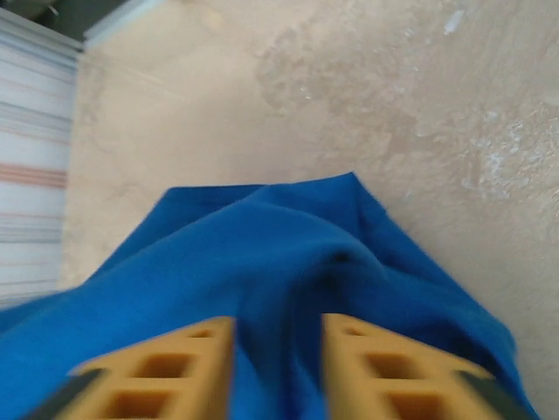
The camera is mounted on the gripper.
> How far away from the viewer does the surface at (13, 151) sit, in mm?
Somewhere near 603 mm.
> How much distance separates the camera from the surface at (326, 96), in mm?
The depth is 284 mm.
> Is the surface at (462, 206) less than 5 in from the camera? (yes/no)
no
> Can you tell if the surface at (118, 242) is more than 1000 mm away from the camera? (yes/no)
no
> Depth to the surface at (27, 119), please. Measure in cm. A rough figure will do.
62 cm, roughly.
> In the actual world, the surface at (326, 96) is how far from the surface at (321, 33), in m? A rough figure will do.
Looks like 0.06 m.
